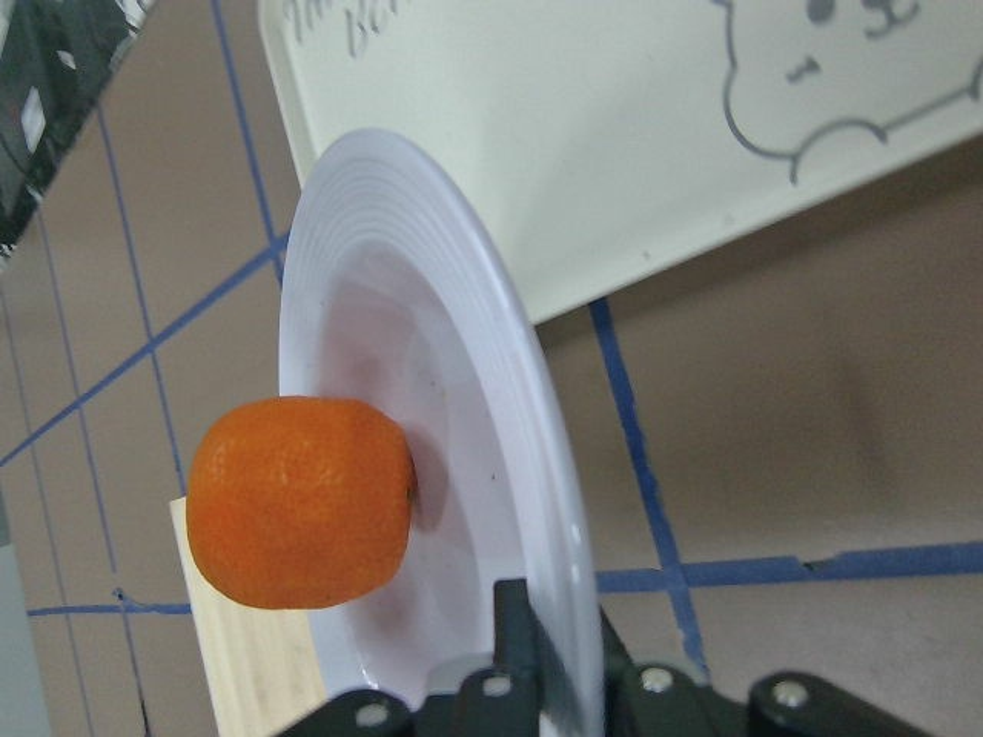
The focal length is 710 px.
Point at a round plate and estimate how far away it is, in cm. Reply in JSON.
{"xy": [404, 321], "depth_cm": 20.3}
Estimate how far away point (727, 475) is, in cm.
27.7
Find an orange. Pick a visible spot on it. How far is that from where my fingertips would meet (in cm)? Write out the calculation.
Where the fingertips would meet: pixel (547, 625), depth ≈ 16.0 cm
Orange: pixel (301, 482), depth ≈ 22.5 cm
Forward = object depth - fingertip depth = 22.5 - 16.0 = 6.5 cm
Right of the fingertips ≈ -7.2 cm
Down from the fingertips ≈ -2.2 cm
Total distance = √(forward² + right² + down²) = √(6.5² + (-7.2)² + (-2.2)²) = 9.9 cm
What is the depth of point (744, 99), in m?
0.246
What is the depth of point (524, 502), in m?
0.133
